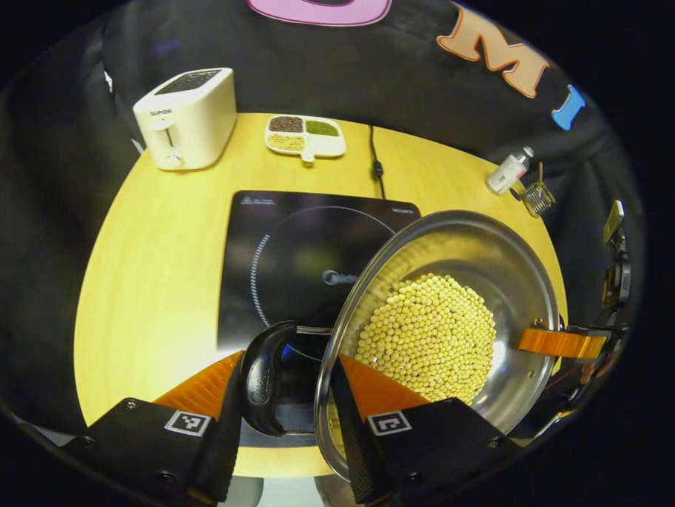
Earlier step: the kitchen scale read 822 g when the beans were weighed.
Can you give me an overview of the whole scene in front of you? A light wooden table stands against dark fabric, with a black induction cooktop in the middle and a metal pan of round yellow beans held above it. Further back are a white toaster, a white divided dish with different beans or grains, and a small bottle near a wire holder. Colourful letters hang on the dark backdrop.
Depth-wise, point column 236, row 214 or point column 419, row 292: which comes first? Point column 419, row 292.
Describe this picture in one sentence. A gripper holds the black handle of a metal pan full of round, pale yellow beans, tilted over a black cooktop on a wooden table.
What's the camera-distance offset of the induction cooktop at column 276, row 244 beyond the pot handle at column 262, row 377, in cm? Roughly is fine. 15 centimetres.
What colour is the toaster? White or cream
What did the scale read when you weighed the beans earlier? The scale read 822 g.
